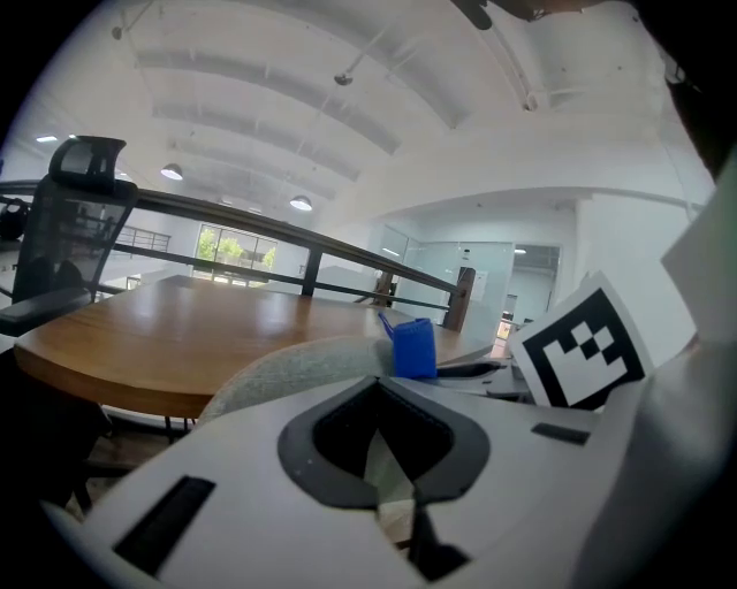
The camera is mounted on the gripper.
the camera and point 372,197 less than 800 cm apart? -> Yes.
quick check: point 464,421 or point 303,163 closer to cam? -> Point 464,421.
Need depth of point 442,259 from the camera. (in centimeters) No need to be exact. -> 401 cm.
For my depth test, please say which of point 232,308 and point 235,384 is the farther object. -> Point 232,308.
How far back from the lens is point 298,189 (centimeters)? No need to be exact. -> 453 cm.
I'm wondering how far point 442,259 is from point 464,421. (in centimeters) No need to be exact. -> 441 cm.
